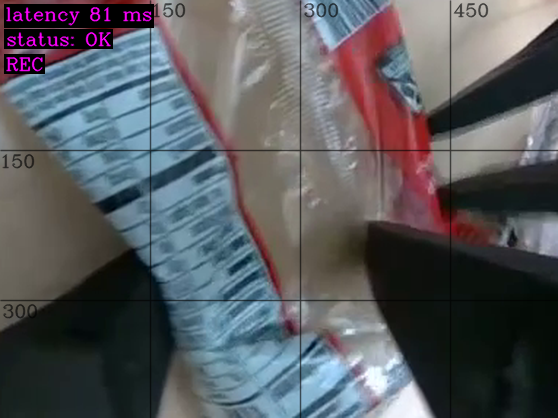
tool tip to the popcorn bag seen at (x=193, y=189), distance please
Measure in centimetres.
approx. 3.4 centimetres
